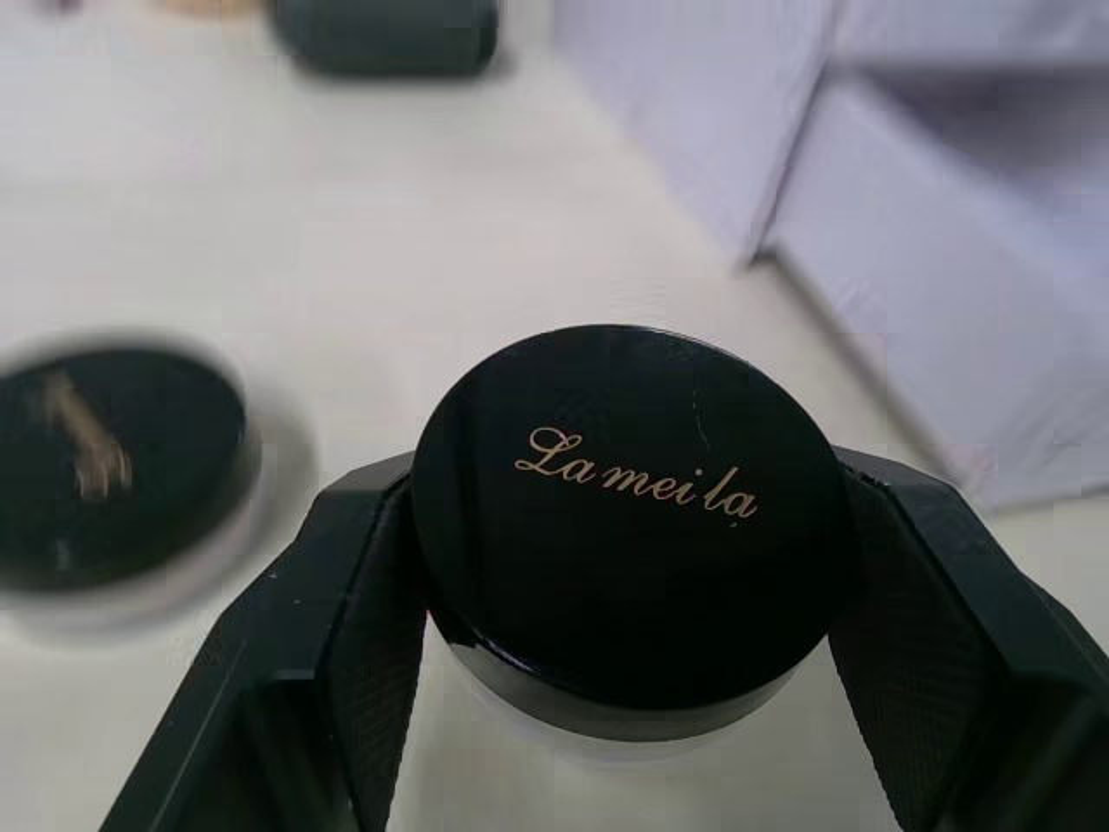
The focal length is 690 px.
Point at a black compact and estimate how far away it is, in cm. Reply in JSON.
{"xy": [626, 527], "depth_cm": 7.5}
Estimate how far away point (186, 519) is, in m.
0.11
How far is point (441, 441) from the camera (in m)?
0.08
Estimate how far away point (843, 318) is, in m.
0.19
